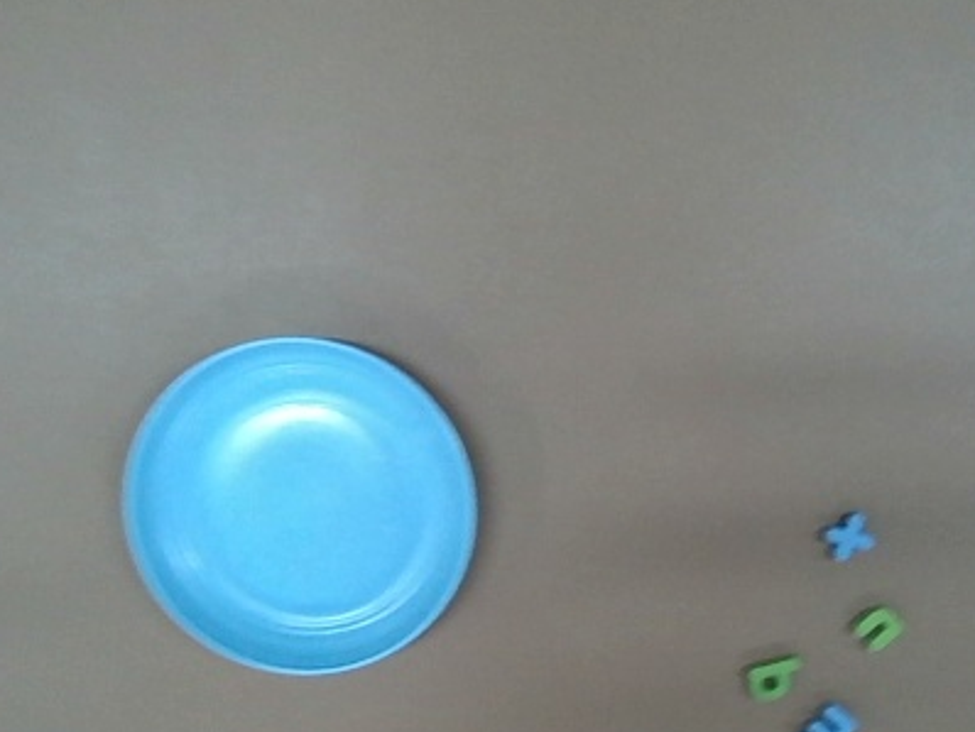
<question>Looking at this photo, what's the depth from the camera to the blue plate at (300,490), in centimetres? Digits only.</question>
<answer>56.6</answer>
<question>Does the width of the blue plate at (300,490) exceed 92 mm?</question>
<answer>yep</answer>
